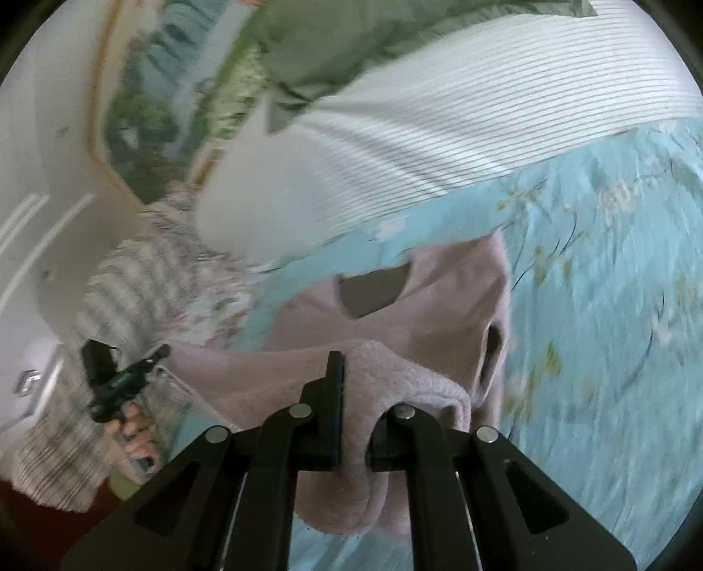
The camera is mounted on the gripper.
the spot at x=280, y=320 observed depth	557 mm
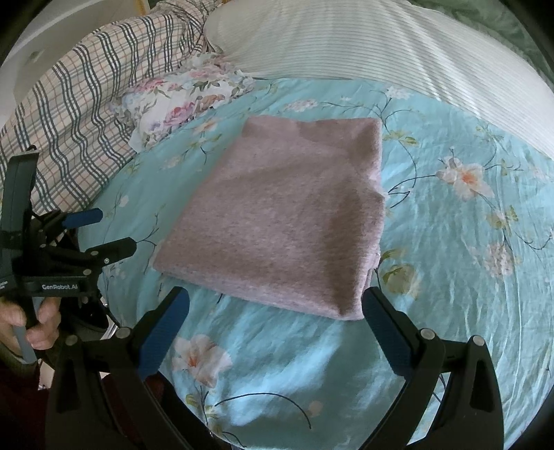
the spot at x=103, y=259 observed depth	133 mm
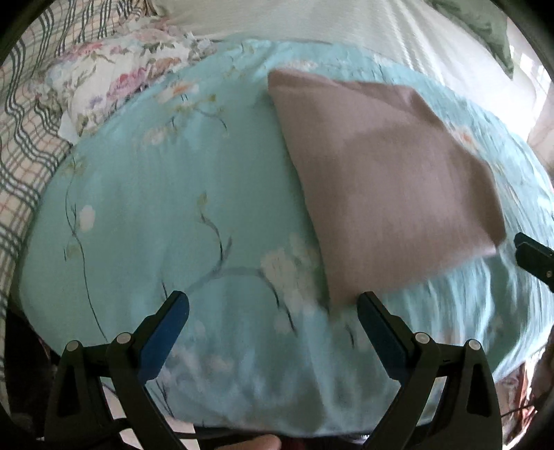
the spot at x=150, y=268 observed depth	146 mm
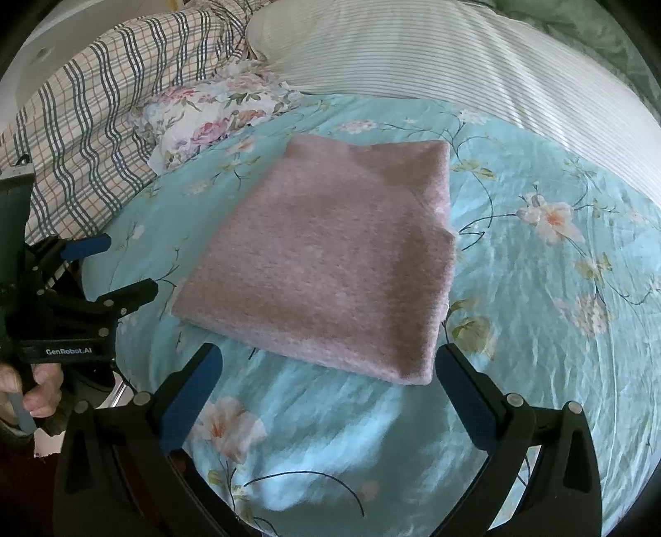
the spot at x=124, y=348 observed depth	211 mm
